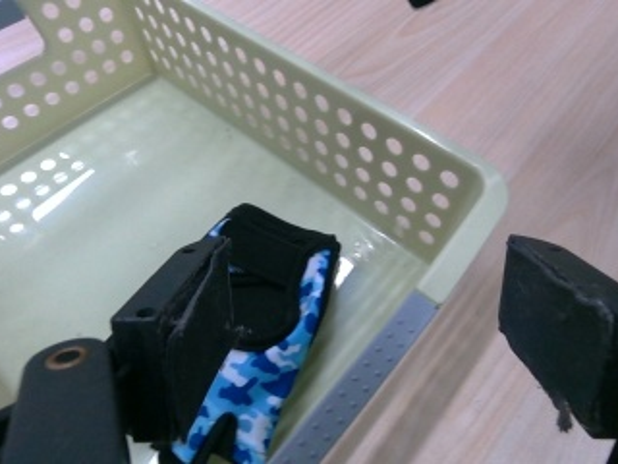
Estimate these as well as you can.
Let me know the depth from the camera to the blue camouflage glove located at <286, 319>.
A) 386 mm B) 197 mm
B)
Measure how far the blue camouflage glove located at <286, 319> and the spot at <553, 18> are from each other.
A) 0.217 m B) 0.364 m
B)
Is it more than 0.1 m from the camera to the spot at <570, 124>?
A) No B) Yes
B)
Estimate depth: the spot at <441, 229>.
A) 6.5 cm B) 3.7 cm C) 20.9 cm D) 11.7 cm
C)
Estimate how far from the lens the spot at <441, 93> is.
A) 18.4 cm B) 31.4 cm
B)
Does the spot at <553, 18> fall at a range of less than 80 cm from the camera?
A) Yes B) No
A)
